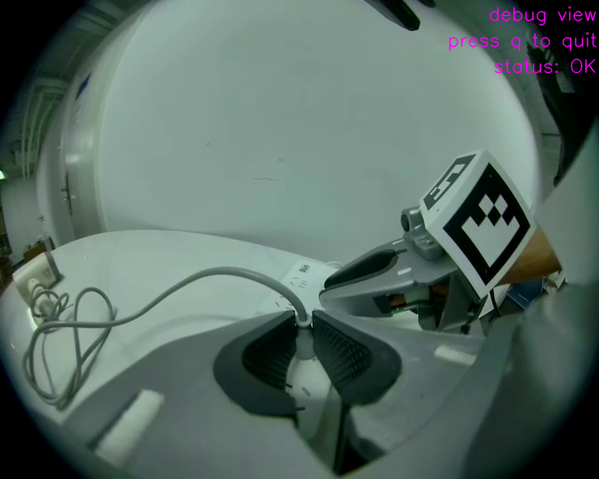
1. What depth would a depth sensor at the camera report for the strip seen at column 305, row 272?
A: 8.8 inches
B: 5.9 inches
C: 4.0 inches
A
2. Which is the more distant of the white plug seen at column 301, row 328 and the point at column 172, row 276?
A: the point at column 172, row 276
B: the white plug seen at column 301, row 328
A
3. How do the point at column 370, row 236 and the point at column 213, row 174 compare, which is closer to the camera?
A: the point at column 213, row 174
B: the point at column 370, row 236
A
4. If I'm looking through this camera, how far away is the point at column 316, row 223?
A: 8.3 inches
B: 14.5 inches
B
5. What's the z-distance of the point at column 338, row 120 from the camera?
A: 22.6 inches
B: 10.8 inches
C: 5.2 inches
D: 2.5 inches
B
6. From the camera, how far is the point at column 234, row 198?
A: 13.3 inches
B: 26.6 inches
A
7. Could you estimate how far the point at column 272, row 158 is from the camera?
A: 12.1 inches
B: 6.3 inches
A
